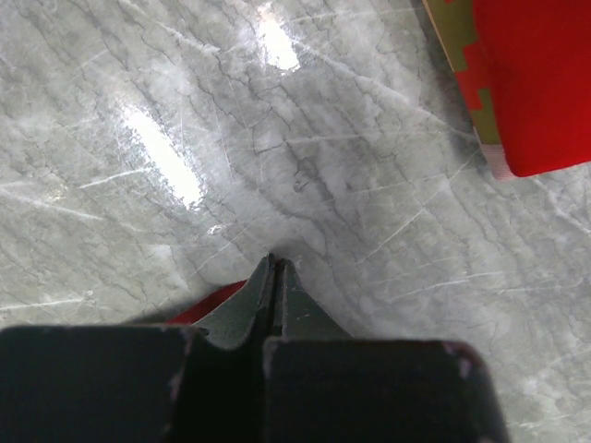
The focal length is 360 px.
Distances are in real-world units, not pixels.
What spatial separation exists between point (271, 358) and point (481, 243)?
0.142 metres

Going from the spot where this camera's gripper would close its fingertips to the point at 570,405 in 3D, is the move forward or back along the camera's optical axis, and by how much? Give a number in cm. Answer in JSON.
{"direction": "forward", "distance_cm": 2.7}

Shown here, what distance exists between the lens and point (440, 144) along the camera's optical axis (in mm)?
137

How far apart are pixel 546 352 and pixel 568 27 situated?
147 mm

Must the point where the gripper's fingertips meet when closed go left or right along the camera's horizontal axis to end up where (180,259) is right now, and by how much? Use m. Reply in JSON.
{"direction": "left", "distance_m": 0.042}

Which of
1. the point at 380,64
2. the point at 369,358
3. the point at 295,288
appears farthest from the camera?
the point at 380,64

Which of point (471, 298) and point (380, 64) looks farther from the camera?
point (471, 298)

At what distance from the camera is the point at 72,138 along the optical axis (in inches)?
5.39

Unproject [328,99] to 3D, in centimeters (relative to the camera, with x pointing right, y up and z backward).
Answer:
(1.2, 4.6, -13.2)

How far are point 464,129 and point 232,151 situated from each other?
0.290ft

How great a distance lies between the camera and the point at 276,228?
14.8cm

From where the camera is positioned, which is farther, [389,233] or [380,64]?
[389,233]

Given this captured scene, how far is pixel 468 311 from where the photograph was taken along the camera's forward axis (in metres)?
0.160

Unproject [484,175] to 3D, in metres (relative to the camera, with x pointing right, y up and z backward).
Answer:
(0.075, 0.019, -0.141)

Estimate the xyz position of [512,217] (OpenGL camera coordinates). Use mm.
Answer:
(89, 3, -146)

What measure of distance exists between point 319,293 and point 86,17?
0.136m

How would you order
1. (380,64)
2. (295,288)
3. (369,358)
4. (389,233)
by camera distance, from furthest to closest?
(389,233)
(380,64)
(295,288)
(369,358)

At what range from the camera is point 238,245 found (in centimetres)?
15.0

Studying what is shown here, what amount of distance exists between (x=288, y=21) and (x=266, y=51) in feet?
0.040

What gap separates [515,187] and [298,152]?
87 mm

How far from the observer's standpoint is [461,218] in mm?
146

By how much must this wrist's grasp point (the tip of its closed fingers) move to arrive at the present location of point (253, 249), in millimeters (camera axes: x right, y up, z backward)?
(-11, 7, -2)

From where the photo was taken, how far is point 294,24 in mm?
124

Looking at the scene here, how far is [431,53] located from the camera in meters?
0.127

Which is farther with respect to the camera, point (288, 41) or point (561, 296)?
point (561, 296)

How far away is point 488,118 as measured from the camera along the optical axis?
0.118 meters

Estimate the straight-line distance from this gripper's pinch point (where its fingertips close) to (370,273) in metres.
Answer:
0.039
